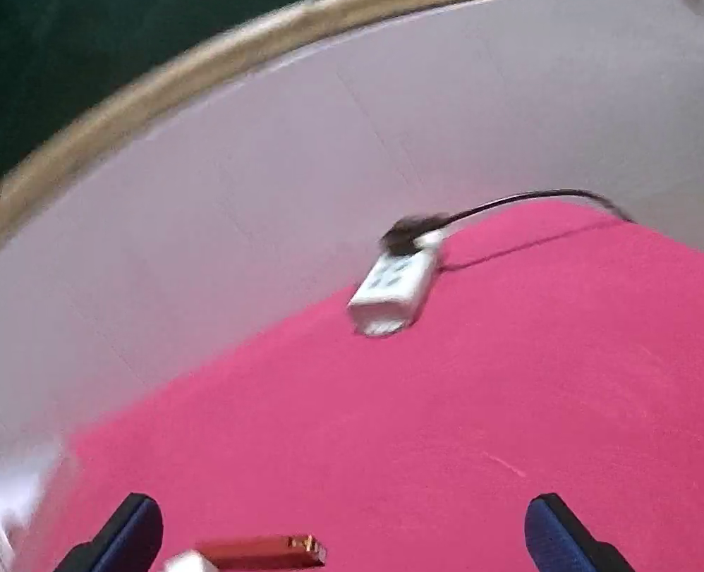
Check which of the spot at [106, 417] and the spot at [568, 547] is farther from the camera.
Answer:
The spot at [106, 417] is the more distant one.
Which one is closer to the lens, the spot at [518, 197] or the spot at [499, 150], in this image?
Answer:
The spot at [518, 197], I think.
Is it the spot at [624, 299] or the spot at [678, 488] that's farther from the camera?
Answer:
The spot at [624, 299] is deeper.
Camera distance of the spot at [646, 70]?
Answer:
Somewhere near 449 mm.
